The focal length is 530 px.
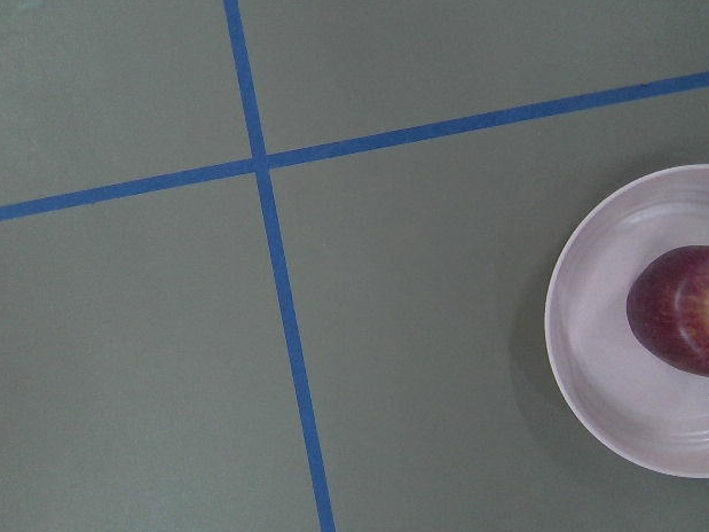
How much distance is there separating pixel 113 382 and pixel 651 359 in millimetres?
378

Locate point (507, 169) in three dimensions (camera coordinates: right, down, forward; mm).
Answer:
(106, -67, 367)

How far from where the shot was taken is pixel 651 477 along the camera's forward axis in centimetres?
36.7

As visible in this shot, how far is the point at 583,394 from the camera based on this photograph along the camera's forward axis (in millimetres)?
356

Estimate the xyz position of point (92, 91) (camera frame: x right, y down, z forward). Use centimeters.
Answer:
(-18.8, -12.5, 38.2)

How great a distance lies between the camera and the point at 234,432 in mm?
383

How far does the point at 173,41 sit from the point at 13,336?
9.59 inches

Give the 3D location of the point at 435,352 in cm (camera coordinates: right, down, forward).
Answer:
(5.7, 6.1, 37.3)

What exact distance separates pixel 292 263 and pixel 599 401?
230mm

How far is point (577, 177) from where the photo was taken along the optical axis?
36.5cm

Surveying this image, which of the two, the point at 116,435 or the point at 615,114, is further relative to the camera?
the point at 116,435

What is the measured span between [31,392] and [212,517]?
16.1cm

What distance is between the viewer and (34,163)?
0.386 meters

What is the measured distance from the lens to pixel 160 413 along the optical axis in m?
0.385

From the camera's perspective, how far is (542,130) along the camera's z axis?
365mm

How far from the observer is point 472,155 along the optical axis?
36.8 centimetres

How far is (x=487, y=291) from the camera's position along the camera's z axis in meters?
0.370

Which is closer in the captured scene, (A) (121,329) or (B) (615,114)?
(B) (615,114)

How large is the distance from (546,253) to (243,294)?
0.215m

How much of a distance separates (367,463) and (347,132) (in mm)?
235
